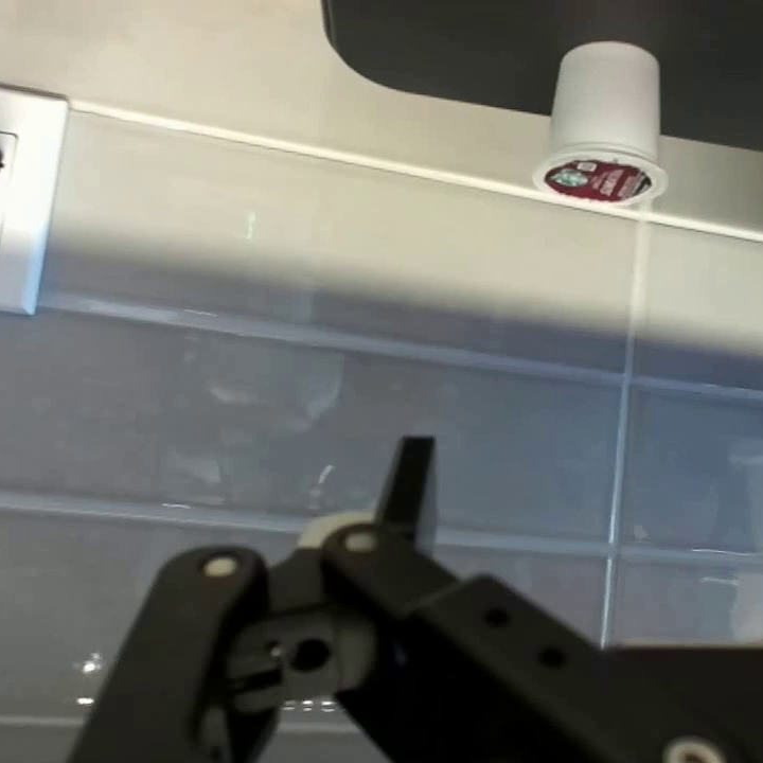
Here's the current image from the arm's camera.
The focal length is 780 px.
(1) If the white coffee pod at pixel (605,118) and the tiled backsplash at pixel (235,424) were slid sideways until both sat on one line of sight from the camera, which would block the view of the other, the white coffee pod at pixel (605,118) or the tiled backsplash at pixel (235,424)?
Solution: the white coffee pod
(2) A point further along the ray from the tiled backsplash at pixel (235,424) past the white coffee pod at pixel (605,118) lies on which side of the white coffee pod at pixel (605,118), left or right?
Solution: right
(3) If the camera were pointing due south, would the tiled backsplash at pixel (235,424) be west or east of the white coffee pod at pixel (605,118)?
Solution: east
